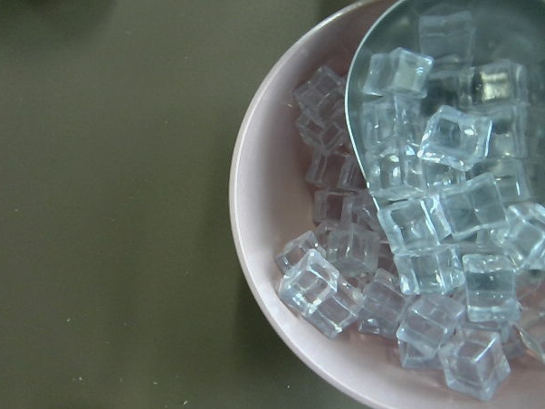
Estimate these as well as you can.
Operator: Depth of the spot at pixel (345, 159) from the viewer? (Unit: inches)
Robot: Around 9.8 inches
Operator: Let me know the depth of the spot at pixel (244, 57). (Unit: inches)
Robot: Around 12.0 inches
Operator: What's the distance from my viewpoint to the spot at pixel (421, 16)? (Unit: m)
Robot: Around 0.197 meters
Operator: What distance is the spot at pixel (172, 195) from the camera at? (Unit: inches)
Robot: Around 11.6 inches
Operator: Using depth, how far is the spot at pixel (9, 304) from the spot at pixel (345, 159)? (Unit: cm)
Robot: Around 25.2 centimeters
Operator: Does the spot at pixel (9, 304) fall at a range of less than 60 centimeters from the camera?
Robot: Yes
